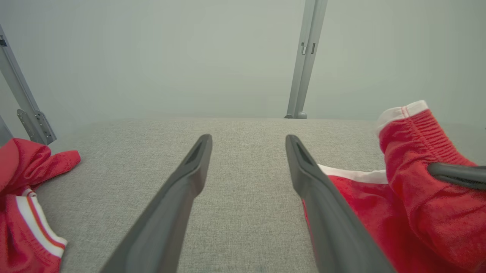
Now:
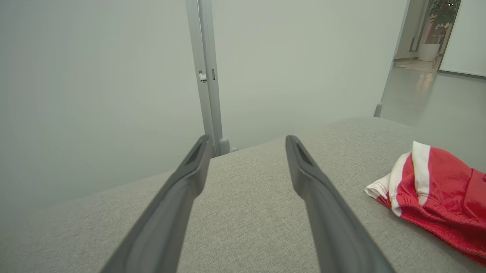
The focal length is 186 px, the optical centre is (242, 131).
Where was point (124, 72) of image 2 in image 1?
[241, 33]
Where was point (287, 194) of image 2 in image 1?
[373, 155]
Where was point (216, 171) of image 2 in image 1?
[306, 125]
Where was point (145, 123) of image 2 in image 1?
[244, 80]
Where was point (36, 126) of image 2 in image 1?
[171, 64]
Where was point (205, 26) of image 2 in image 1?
[320, 0]
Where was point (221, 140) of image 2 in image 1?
[299, 113]
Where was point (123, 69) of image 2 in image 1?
[241, 30]
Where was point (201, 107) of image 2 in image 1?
[293, 77]
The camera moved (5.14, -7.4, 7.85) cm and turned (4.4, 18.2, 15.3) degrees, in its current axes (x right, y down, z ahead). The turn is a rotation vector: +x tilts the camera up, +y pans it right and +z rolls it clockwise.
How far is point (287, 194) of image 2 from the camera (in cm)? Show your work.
Same point in image 1: (373, 155)
Lens distortion: small
Corrected for the turn = (373, 155) rotated by (-4.4, -18.2, -15.3) degrees = (303, 142)
Parallax in y = 142 − 194 = -52 px
Pixels from centre = 142 − 131 = 11 px
Depth = (focal length × move down − pixels from centre × move ahead) / parallax = (186 × (-7.4) − 11 × 7.85) / (-52) = (-1376.4 − 86.35) / (-52) = -1462.75 / (-52) = 28.1 cm
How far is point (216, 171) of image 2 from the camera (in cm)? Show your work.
Same point in image 1: (306, 125)
Lens distortion: small
Corrected for the turn = (306, 125) rotated by (-4.4, -18.2, -15.3) degrees = (243, 131)
Parallax in y = 131 − 171 = -40 px
Pixels from centre = 131 − 131 = 0 px
Depth = (focal length × move down − pixels from centre × move ahead) / parallax = (186 × (-7.4) − 0 × 7.85) / (-40) = (-1376.4 − 0) / (-40) = -1376.4 / (-40) = 34.4 cm
